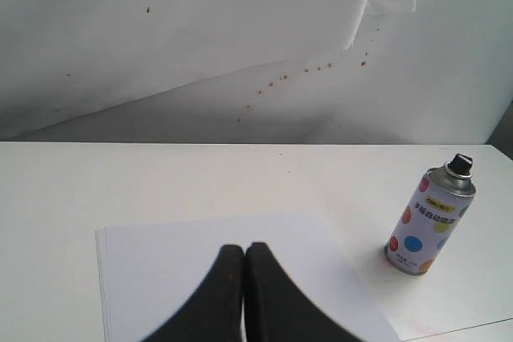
Input: Project the fingertip-to-paper at x=152, y=265 vector onto the approach axis: how long is it? Give it in m.
Output: 0.308m
Input: Would the gripper still be short of the can at x=440, y=201 after advancing 0.6m in the direction it points?
Output: No
Input: what's the side-to-side gap from the fingers to the can at x=440, y=201
Give it in m.
Output: 0.228m to the right
Input: Is the paper at x=152, y=265 on the left or right of the gripper as seen in the photo?
Output: Left
